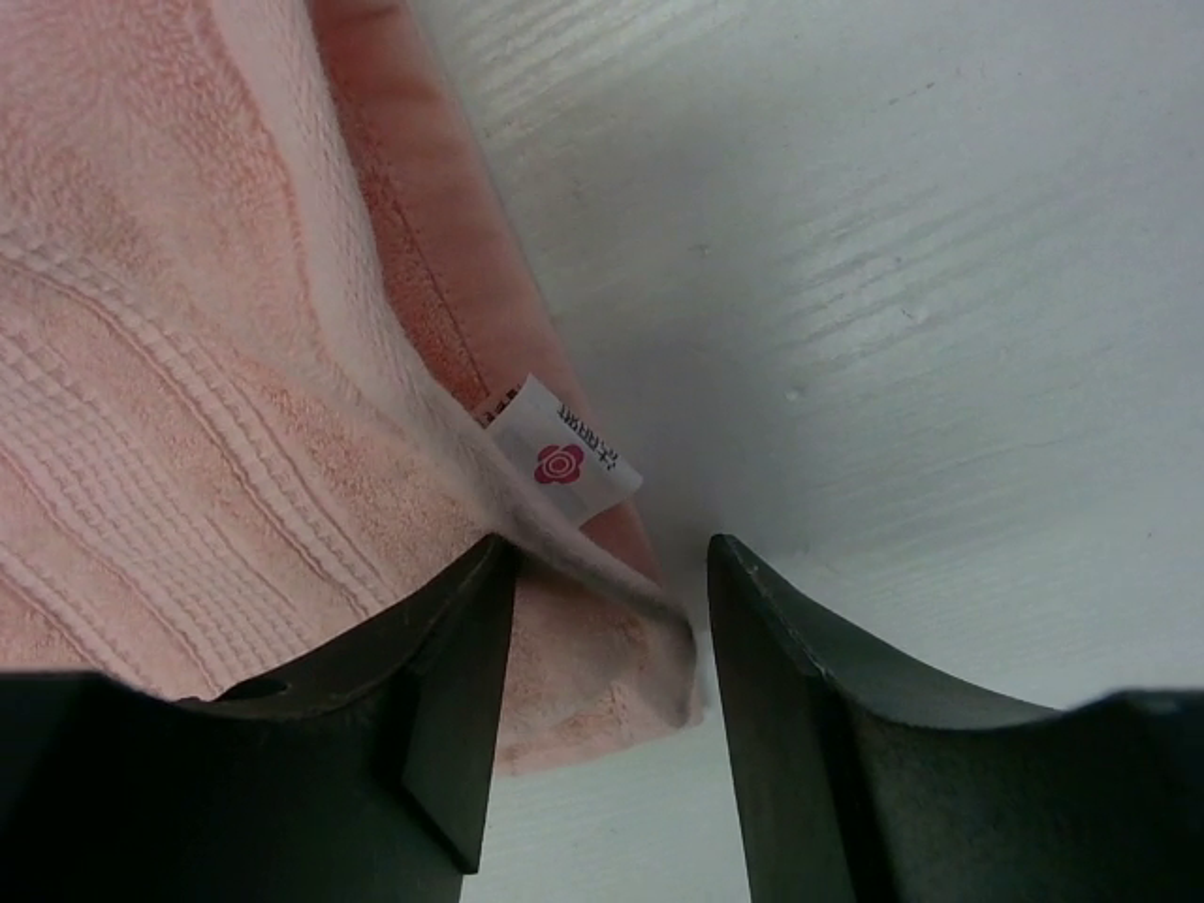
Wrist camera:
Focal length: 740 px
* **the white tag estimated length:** 1.1 inches.
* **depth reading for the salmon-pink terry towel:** 4.8 inches.
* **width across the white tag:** 0.6 inches.
